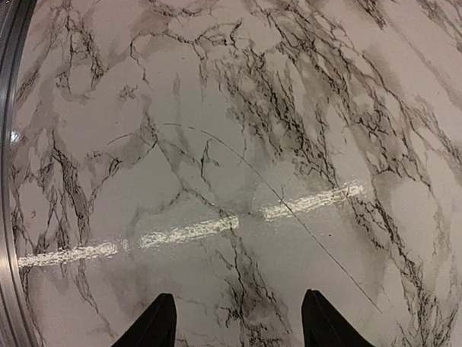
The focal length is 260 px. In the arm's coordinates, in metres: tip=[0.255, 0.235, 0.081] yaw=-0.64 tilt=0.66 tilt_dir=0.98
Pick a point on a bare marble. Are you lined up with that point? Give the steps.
Bare marble: pixel (237, 328)
Spot straight below the gripper: (243, 275)
Gap right in the picture ~ -0.004 m
Gap up in the picture ~ -0.038 m
Picture right, in the arm's axes = (cos(yaw), sin(yaw)) = (cos(-0.64), sin(-0.64)) = (0.802, -0.597)
Picture up, in the arm's axes = (-sin(yaw), cos(yaw)) = (0.597, 0.802)
Move = gap right * picture right + gap up * picture up = -0.004 * (0.802, -0.597) + (-0.038) * (0.597, 0.802) = (-0.026, -0.028) m
New position = tip + move = (0.255, 0.235) + (-0.026, -0.028) = (0.229, 0.207) m
Length of the move = sqrt((-0.026)**2 + (-0.028)**2) = 0.038 m
Lined up (within 0.02 m)? 0.038 >= 0.02, so no
